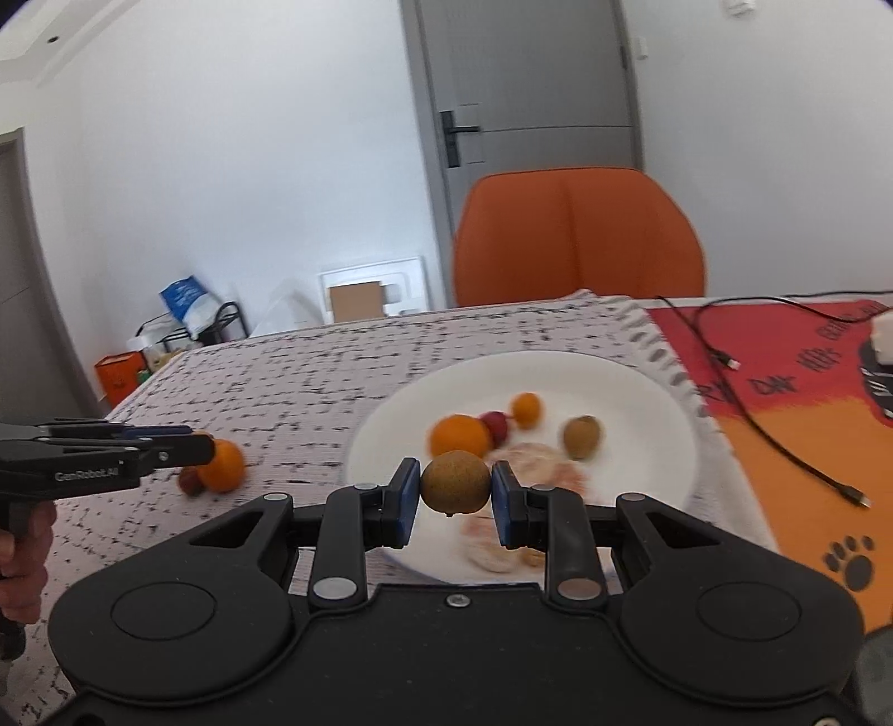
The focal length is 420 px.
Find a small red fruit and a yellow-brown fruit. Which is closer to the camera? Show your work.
Small red fruit: pixel (497, 424), depth ≈ 26.8 cm
Yellow-brown fruit: pixel (457, 477), depth ≈ 12.4 cm
Depths: 12.4 < 26.8
Closer: yellow-brown fruit
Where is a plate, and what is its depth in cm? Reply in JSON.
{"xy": [649, 444], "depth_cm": 23.1}
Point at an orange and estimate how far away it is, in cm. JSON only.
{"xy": [224, 472], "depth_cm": 26.3}
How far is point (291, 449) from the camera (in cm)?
31.0
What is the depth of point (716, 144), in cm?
88.5
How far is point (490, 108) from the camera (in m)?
1.40
